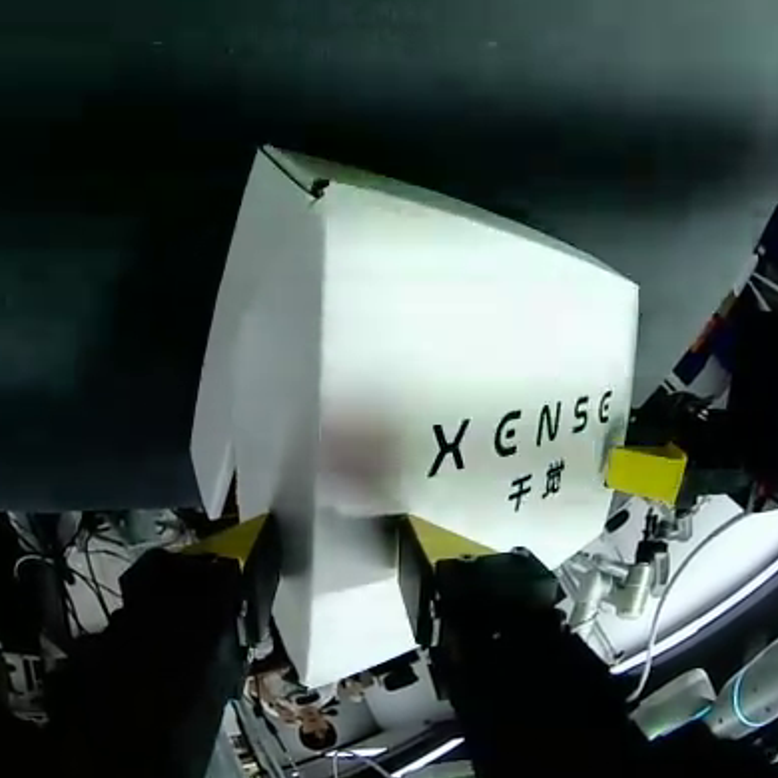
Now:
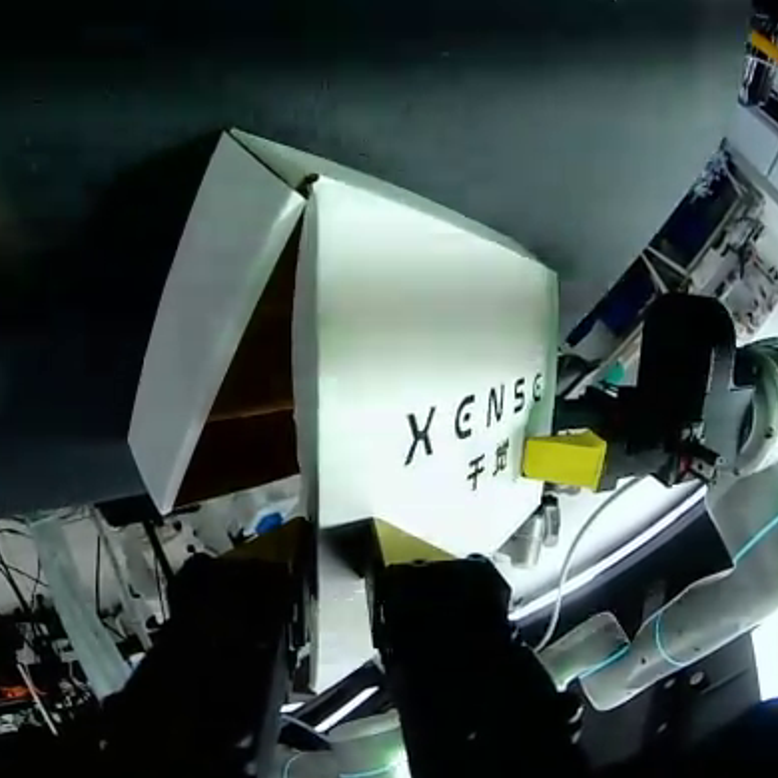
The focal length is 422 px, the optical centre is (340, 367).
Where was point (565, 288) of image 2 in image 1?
[661, 314]
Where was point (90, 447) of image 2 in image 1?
[158, 451]
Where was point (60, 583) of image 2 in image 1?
hidden
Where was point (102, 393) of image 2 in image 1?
[173, 398]
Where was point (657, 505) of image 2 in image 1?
[760, 555]
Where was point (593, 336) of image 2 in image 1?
[707, 373]
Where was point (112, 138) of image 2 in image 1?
[165, 156]
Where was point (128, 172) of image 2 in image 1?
[183, 186]
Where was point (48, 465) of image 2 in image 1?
[121, 466]
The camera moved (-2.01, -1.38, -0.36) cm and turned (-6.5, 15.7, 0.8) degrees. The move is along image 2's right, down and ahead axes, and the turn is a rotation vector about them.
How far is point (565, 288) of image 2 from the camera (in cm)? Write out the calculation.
Same point in image 1: (661, 314)
Lens distortion: too large to triangulate
Depth ≈ 40.3 cm
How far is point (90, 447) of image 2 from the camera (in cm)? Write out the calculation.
Same point in image 1: (158, 451)
Lens distortion: too large to triangulate
Depth ≈ 16.7 cm
